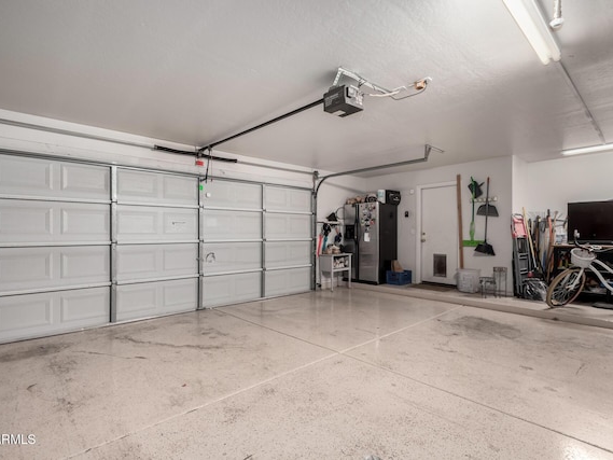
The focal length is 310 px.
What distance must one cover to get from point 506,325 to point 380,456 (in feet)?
10.8

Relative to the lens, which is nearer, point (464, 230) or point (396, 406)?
point (396, 406)

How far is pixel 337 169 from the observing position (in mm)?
6905

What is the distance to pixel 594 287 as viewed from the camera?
5158mm

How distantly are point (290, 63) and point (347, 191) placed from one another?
5.19m

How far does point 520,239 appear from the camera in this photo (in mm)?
5709

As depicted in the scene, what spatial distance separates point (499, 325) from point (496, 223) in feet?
8.03

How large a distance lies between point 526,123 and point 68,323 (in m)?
6.34

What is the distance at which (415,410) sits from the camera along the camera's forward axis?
85.7 inches

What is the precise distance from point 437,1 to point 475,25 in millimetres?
418

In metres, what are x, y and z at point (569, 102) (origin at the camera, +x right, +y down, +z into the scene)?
(2.80, -1.36, 3.35)

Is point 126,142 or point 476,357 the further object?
point 126,142

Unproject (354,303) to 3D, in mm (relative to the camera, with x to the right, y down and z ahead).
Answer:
(849, 1289, 5497)

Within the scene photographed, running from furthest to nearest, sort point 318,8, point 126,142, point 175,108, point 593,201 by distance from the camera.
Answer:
point 593,201 > point 126,142 > point 175,108 > point 318,8

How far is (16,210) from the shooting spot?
11.7ft

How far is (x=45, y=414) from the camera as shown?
2145 millimetres

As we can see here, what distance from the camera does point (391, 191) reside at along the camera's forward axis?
7.21 m

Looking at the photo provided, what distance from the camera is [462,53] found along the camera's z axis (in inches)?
95.8

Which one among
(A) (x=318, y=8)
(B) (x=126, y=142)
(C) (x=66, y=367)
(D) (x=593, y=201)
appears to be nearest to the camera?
(A) (x=318, y=8)

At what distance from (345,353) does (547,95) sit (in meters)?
3.32

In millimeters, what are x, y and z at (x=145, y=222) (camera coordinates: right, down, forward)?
(-2348, -111, 4533)

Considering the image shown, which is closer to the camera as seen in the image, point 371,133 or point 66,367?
point 66,367

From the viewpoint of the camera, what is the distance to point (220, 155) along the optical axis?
5377mm
